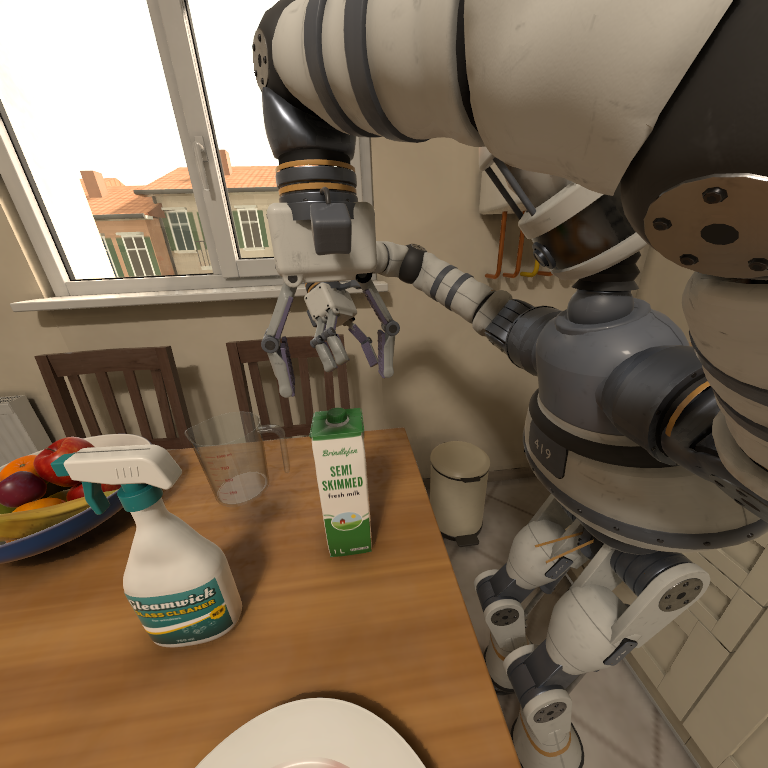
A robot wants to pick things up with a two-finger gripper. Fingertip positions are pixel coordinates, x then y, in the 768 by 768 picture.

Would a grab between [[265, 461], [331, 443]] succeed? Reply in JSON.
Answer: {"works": false, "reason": "finger_hits_object"}

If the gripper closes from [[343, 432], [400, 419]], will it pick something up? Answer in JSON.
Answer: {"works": false, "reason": "finger_hits_object"}

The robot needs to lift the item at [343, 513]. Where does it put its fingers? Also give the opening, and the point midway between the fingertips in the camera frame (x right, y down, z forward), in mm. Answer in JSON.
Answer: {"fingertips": [[304, 434], [370, 428]], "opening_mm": 90, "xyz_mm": [-63, 66, 425]}

